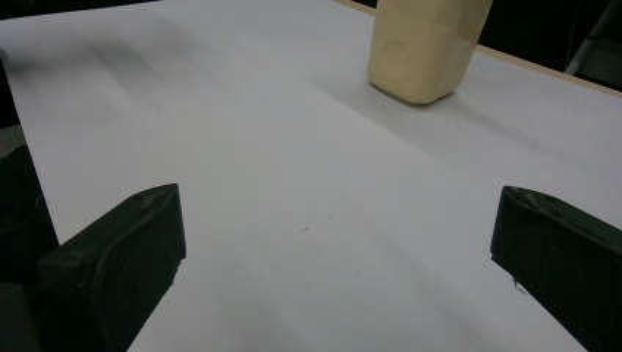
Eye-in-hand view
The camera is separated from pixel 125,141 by 25.4 cm.
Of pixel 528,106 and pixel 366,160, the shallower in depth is pixel 366,160.
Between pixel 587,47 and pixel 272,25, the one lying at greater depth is pixel 587,47.
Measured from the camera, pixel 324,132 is 27.4 cm away.
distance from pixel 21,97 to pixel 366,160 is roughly 32.5 cm
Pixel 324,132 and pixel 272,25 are 28.4 cm apart.
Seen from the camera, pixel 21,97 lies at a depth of 29.7 cm.
